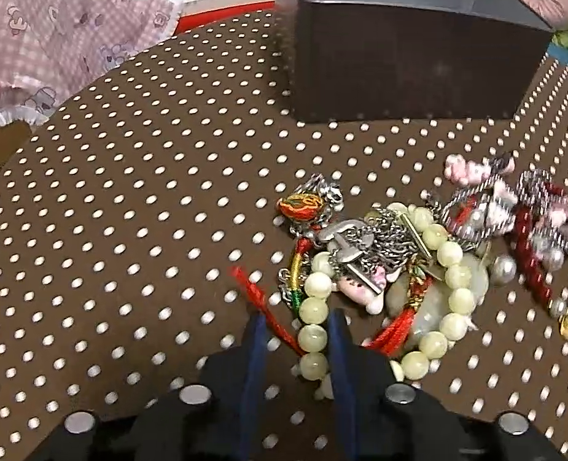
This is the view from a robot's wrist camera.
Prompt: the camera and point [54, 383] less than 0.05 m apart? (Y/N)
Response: N

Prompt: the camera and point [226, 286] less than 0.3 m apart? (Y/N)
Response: Y

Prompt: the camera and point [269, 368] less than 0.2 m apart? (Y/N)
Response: Y

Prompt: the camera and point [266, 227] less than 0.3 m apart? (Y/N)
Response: Y

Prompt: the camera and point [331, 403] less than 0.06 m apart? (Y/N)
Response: N

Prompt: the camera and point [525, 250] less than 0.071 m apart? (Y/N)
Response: N

